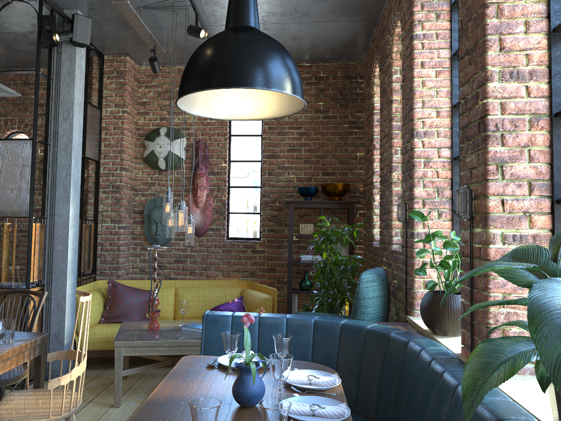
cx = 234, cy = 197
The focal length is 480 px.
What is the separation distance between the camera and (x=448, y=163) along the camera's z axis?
313 centimetres

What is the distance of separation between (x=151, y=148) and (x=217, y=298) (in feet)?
6.24

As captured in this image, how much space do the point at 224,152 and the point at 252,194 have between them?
1.99 feet

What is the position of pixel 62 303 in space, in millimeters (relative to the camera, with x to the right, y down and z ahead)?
(-1513, 925, 4242)

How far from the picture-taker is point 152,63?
4.91m

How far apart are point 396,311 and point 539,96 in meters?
2.06

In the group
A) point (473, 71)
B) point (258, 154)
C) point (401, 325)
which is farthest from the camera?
point (258, 154)

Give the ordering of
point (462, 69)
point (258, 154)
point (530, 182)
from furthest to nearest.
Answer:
point (258, 154)
point (462, 69)
point (530, 182)

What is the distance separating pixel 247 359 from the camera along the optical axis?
6.42ft

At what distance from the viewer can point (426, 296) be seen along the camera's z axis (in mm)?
2624

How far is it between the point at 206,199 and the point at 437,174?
2.98m

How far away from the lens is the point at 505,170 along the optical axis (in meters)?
1.93

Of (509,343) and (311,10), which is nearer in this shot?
(509,343)

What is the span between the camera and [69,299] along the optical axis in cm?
430

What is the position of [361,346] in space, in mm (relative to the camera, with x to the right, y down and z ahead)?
(722, 841, 2744)

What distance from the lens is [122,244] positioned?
543 cm

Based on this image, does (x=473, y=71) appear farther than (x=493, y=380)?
Yes

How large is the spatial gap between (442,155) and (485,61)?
1240mm

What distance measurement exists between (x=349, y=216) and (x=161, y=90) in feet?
8.79

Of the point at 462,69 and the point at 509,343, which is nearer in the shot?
the point at 509,343

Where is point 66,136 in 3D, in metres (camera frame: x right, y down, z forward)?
(-1.52, -0.55, 4.33)

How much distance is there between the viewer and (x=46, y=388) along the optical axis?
2.73 m

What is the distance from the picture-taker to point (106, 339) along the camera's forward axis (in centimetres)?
455
